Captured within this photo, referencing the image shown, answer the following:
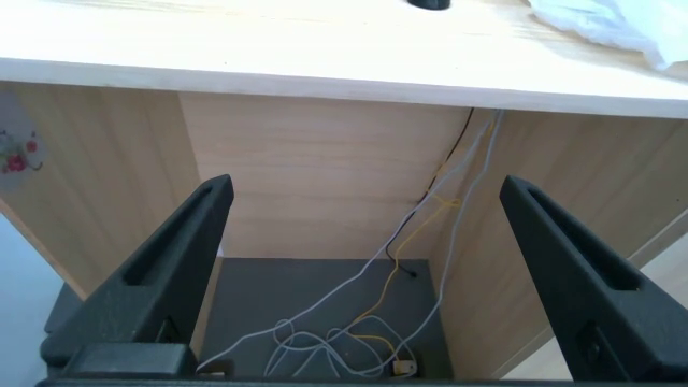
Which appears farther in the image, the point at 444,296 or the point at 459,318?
the point at 444,296

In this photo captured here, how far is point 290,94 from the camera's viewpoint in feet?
0.94

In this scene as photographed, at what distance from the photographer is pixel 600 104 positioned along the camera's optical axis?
1.002 ft

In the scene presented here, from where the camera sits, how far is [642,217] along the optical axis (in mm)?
480

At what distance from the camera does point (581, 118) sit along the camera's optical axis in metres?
0.58

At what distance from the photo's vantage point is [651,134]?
0.47 m

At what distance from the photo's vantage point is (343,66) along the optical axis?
28.6cm

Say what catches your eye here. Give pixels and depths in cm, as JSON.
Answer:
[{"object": "counter", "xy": [323, 54], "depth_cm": 29.6}]

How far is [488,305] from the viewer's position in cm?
86.4

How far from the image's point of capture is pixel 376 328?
1096 millimetres

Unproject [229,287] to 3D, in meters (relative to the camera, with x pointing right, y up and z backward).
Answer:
(-0.351, -0.270, -1.129)

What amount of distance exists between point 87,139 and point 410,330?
3.176ft

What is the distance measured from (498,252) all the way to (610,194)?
324mm

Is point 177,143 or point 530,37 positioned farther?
point 177,143

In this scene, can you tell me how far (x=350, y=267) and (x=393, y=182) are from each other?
370 millimetres

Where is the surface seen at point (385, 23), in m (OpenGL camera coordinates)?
(0.044, 0.175, -0.344)

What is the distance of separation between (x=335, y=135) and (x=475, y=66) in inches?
22.70

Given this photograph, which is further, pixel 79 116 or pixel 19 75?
pixel 79 116
